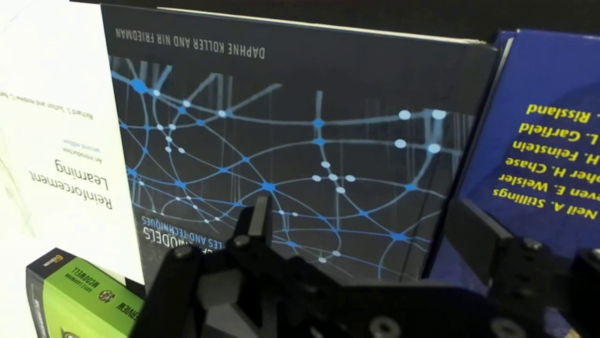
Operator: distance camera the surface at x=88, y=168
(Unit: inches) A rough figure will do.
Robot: 11 in.
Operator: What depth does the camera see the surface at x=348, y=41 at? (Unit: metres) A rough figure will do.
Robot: 0.15 m.
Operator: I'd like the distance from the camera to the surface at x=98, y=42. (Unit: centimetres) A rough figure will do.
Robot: 22 cm.
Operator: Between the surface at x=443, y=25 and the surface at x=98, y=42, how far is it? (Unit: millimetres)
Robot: 218 mm.
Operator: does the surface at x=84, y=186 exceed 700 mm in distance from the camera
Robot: No.
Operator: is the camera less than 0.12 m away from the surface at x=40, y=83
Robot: No.
